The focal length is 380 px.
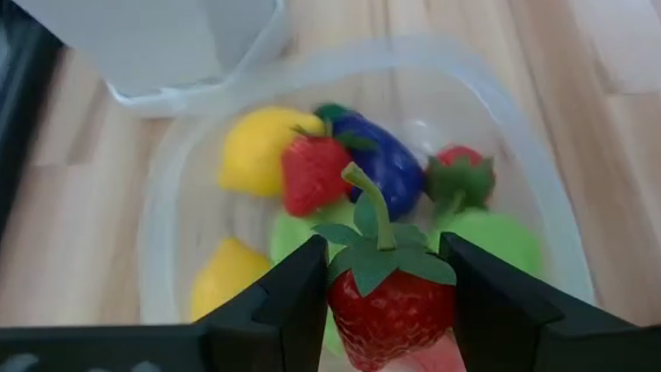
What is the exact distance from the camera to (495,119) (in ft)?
0.678

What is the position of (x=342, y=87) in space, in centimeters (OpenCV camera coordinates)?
(0.8, -6.1, 23.3)

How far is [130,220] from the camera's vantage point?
225 millimetres

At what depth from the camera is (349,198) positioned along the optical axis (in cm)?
16.1

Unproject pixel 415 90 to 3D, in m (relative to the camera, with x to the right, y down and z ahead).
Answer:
(0.051, -0.057, 0.223)

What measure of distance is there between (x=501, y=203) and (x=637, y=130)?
0.084 metres

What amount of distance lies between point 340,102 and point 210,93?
0.249 ft

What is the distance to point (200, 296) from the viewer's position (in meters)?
0.153

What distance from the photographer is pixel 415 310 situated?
8.0 cm

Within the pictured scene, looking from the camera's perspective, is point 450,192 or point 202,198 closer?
point 450,192

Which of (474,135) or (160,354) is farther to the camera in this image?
(474,135)

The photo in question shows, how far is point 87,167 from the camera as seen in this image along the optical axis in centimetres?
24.7

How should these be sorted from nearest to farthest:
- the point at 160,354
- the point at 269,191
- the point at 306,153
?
the point at 160,354
the point at 306,153
the point at 269,191

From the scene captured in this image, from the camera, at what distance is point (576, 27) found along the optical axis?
219mm

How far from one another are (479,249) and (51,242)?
246 mm

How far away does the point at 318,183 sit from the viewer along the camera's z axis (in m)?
0.148

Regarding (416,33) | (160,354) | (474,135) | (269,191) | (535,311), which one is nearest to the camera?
(160,354)

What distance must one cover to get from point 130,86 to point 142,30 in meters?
0.047

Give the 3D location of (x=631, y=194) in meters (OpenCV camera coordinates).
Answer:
(0.150, 0.004, 0.178)

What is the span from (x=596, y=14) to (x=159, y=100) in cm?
27.0

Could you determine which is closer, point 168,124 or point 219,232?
point 219,232

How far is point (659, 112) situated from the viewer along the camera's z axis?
0.190 m

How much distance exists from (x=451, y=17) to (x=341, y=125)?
0.403ft
